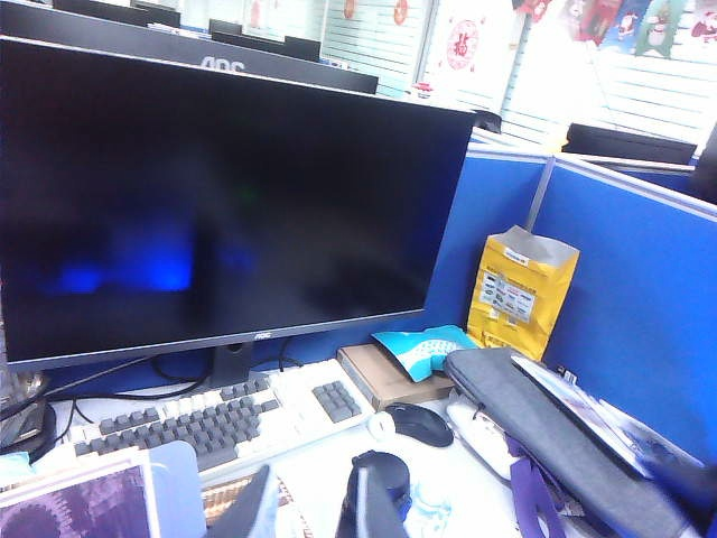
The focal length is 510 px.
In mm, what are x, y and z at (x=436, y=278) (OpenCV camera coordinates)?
(145, 17, 1073)

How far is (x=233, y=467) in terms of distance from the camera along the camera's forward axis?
2.320ft

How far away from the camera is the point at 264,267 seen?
70.5 cm

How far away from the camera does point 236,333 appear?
2.394ft

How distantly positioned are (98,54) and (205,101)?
0.363 ft

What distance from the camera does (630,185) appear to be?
3.063 ft

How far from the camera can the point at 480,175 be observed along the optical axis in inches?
39.40

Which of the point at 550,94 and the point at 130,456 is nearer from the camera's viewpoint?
the point at 130,456

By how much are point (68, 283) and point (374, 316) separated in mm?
453

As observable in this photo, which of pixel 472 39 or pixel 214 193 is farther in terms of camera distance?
pixel 472 39

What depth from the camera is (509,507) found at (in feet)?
2.525

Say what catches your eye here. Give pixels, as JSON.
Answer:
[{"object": "thermos lid", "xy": [387, 476]}]

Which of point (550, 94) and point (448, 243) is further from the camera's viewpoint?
point (550, 94)

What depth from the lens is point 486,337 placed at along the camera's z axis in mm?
1137

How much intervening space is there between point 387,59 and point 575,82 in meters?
1.568

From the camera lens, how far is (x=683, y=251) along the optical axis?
0.852 meters

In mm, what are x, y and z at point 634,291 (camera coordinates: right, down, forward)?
(485, 39, 930)

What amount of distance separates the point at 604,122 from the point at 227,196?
6.957 feet
